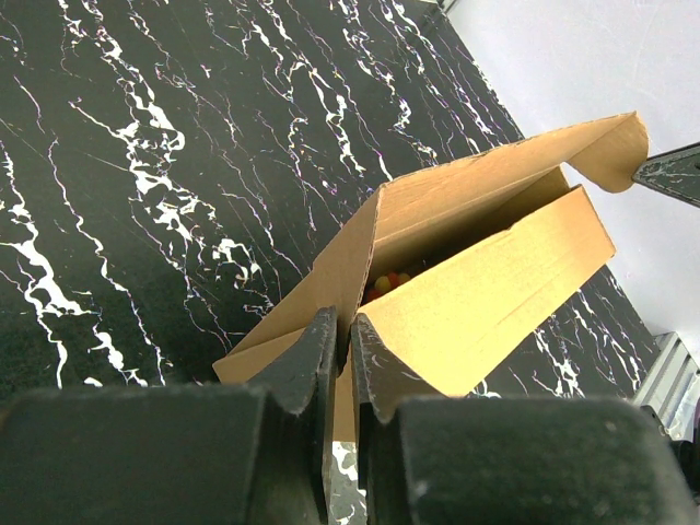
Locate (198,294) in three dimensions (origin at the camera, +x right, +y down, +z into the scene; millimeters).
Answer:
(-121, 22, 335)

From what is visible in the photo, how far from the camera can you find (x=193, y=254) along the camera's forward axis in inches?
13.61

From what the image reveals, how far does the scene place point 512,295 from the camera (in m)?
0.239

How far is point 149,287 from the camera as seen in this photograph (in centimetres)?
31.8

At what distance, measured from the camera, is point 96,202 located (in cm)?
32.3

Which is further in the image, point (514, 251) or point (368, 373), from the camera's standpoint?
point (514, 251)

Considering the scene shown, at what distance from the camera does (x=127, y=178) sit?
1.124 ft

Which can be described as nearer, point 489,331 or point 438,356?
point 438,356

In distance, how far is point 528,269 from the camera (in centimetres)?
25.6

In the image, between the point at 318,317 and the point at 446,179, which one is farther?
the point at 446,179

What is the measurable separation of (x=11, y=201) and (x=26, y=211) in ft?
0.036

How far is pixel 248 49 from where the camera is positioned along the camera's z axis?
47.0 centimetres

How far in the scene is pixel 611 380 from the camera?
57.5cm

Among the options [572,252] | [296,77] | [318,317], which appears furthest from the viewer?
[296,77]

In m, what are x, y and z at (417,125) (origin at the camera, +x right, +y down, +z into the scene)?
(0.089, -0.191, 0.575)

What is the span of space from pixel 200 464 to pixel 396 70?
0.645m

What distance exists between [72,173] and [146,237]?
0.236 ft

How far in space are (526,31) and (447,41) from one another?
14.0cm

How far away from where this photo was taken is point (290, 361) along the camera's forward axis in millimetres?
98

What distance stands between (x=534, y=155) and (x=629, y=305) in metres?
0.585

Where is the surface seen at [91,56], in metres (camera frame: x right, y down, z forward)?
(-0.227, -0.184, 0.368)

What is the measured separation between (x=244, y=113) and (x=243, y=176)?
0.256 ft

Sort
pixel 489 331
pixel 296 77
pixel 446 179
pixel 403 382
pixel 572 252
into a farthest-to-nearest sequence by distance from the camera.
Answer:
1. pixel 296 77
2. pixel 572 252
3. pixel 489 331
4. pixel 446 179
5. pixel 403 382
